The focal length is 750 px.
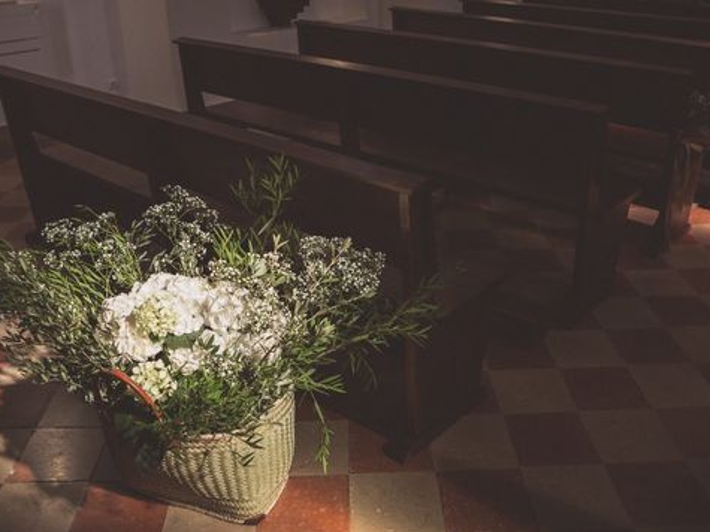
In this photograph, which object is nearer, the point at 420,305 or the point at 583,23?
the point at 420,305

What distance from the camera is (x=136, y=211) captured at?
11.5 feet

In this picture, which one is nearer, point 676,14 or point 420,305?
point 420,305

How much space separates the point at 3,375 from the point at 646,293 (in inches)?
112

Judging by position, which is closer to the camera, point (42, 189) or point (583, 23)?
point (42, 189)

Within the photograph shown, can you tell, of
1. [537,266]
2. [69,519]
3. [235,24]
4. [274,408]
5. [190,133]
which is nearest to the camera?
[274,408]

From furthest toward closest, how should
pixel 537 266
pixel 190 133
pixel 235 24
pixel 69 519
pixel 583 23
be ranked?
pixel 235 24
pixel 583 23
pixel 537 266
pixel 190 133
pixel 69 519

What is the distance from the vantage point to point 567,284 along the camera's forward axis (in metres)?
3.63

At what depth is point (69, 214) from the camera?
3978 millimetres

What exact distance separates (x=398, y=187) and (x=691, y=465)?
4.47 feet

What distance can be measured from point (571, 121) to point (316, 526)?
1.87m

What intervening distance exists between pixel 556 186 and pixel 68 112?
7.62 ft

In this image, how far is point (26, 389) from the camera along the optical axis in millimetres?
2926

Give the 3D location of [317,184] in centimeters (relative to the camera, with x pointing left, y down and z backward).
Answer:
(12, -27, -245)

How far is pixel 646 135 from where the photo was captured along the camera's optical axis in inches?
163

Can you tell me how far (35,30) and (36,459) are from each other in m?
4.17

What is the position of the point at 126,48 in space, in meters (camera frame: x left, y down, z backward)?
(1.90, -1.81, -6.21)

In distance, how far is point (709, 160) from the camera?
15.3 ft

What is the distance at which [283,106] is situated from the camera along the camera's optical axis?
4.27 meters

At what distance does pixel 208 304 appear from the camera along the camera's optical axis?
5.45 ft

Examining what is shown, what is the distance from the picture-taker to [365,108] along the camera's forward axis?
12.8ft

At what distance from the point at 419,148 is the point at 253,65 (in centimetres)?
114

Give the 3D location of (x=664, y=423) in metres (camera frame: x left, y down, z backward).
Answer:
(-1.11, 0.56, -2.67)
